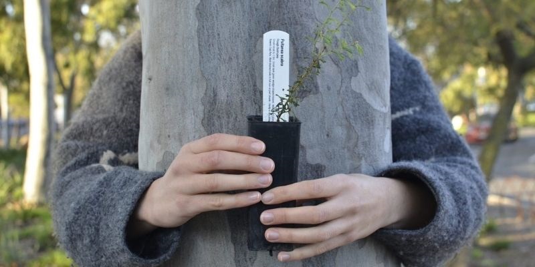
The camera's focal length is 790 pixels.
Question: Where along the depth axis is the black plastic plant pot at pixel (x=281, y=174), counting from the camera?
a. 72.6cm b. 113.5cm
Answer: a

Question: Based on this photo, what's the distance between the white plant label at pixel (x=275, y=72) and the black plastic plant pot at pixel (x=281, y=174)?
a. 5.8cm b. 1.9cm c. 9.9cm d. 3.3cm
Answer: c

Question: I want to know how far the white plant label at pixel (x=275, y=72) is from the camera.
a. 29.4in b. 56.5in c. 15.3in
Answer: a

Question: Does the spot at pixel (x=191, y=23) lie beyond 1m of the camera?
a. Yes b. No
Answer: b

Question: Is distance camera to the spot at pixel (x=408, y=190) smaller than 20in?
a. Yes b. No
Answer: b

